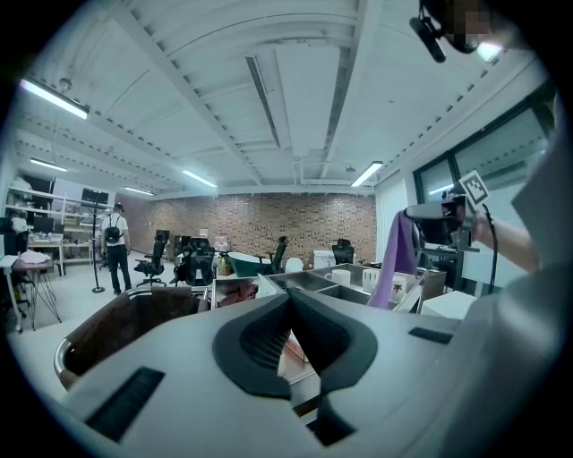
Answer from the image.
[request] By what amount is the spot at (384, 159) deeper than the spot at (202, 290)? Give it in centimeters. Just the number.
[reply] 205
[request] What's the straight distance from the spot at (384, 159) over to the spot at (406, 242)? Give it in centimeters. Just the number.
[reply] 335
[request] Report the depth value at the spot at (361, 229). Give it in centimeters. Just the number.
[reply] 364
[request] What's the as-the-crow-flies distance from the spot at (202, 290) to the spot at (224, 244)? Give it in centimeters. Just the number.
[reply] 359
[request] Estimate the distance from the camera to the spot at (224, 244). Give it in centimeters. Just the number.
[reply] 366
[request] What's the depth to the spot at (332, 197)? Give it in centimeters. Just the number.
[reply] 377
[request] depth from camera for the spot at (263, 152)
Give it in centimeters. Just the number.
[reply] 258
